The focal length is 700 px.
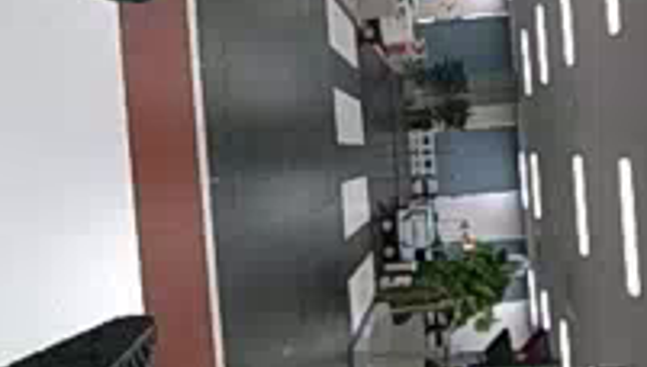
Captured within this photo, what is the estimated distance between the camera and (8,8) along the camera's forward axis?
1.635ft

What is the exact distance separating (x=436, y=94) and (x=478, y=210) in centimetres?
165.5

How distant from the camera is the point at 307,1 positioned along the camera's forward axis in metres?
5.846

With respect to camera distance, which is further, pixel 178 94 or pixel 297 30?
pixel 297 30

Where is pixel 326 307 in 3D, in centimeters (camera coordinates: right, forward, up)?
(4.8, 571.1, -99.0)

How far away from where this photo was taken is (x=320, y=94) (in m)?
6.065

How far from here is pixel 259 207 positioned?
161.46 inches

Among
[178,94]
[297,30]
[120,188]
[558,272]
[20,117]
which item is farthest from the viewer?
[558,272]

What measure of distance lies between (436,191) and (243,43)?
5.803 meters

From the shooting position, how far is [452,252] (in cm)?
931.4

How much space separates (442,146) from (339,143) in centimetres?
286.7

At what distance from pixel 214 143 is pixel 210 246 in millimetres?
505

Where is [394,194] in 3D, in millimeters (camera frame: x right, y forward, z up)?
(978, 9405, -147)

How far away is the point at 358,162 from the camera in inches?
316.14

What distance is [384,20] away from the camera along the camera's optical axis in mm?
8575

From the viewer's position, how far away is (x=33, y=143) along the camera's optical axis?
51.9 centimetres

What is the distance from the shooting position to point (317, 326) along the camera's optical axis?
531.1cm

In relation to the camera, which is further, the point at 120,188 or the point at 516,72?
the point at 516,72

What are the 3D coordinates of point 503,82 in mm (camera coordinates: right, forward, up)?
(2400, 9014, 1347)

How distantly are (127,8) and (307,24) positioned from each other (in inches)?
131.11

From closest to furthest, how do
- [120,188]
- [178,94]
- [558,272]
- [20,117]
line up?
1. [20,117]
2. [120,188]
3. [178,94]
4. [558,272]

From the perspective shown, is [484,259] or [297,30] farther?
[484,259]

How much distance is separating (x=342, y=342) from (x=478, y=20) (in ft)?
16.237
